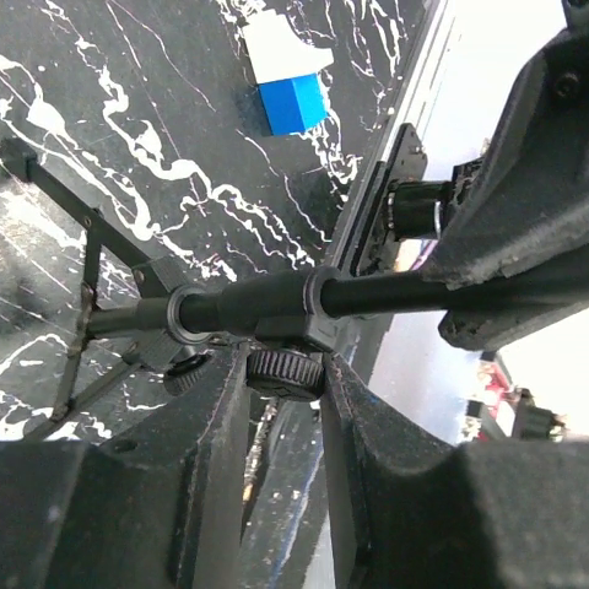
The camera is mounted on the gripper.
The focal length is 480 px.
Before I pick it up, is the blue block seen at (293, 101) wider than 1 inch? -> Yes
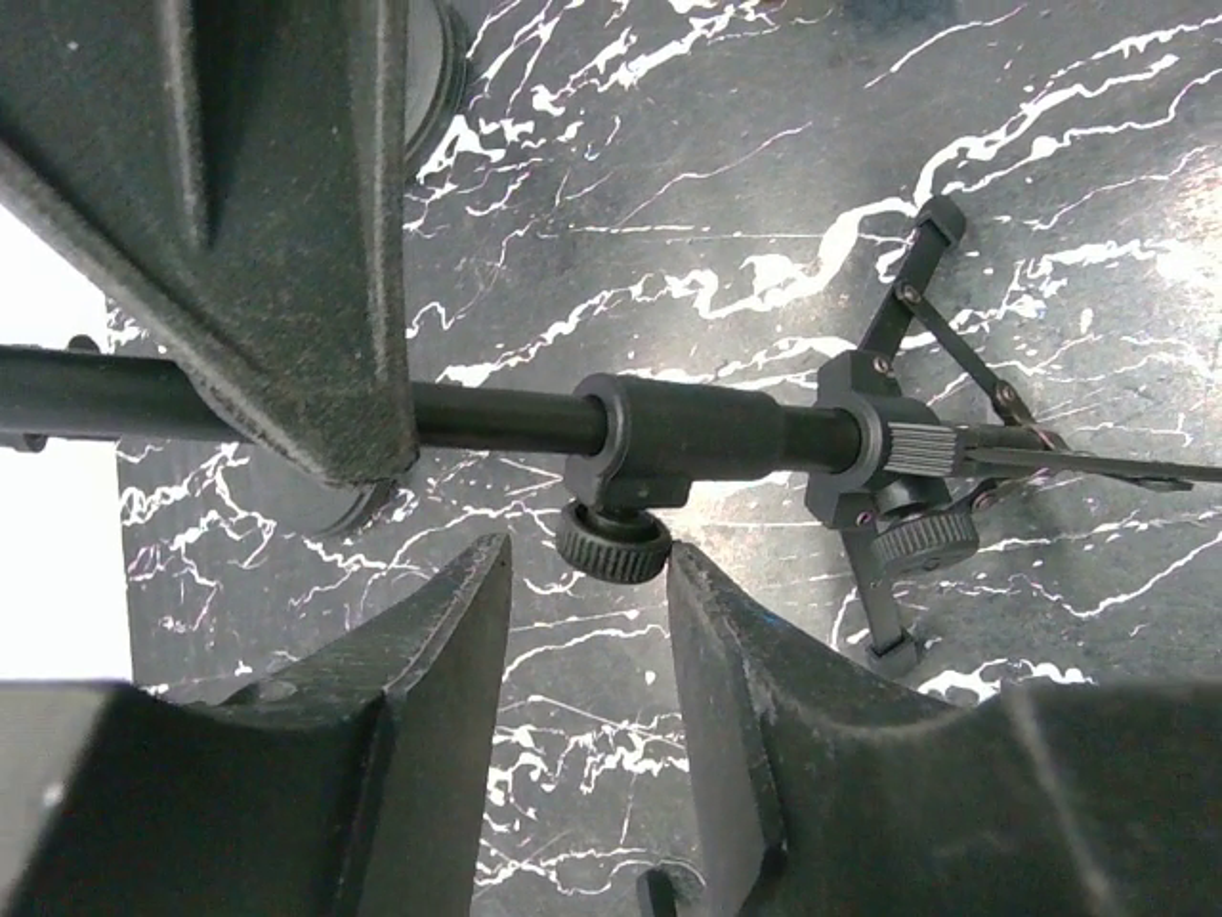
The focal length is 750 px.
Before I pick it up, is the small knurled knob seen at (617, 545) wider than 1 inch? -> No
